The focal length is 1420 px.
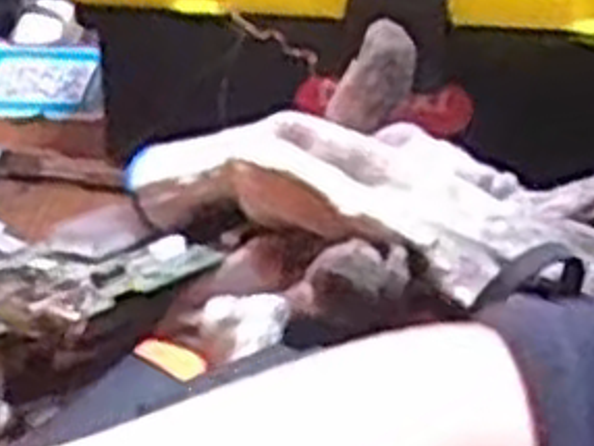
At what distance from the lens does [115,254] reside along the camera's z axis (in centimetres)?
56.3

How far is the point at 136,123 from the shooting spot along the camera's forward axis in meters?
0.697

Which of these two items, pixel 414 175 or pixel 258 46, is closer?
pixel 414 175

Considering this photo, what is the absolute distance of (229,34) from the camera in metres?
0.639

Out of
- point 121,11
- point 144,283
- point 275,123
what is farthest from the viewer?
point 121,11

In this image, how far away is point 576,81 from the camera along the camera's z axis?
660 mm

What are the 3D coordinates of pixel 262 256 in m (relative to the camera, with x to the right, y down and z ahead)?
(-0.013, 0.013, 0.551)

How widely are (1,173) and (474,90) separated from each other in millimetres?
230

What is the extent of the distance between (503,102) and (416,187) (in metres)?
0.139

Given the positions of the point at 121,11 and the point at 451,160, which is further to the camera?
the point at 121,11

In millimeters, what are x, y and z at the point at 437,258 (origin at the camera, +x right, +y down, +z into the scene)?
(48, 12, 495)

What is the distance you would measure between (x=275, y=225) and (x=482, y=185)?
8.9 cm

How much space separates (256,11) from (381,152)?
106 millimetres

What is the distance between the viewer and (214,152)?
1.918 feet

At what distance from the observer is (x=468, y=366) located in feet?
0.985

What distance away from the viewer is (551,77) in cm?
65.7

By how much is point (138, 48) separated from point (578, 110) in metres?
0.208

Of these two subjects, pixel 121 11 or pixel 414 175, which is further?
pixel 121 11

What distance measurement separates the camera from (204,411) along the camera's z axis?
0.292 meters

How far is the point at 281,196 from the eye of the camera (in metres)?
0.543

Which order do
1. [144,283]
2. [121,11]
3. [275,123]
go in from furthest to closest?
1. [121,11]
2. [275,123]
3. [144,283]

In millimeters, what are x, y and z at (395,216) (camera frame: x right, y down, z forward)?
(35, -2, 519)

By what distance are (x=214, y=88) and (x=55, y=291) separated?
0.602 feet
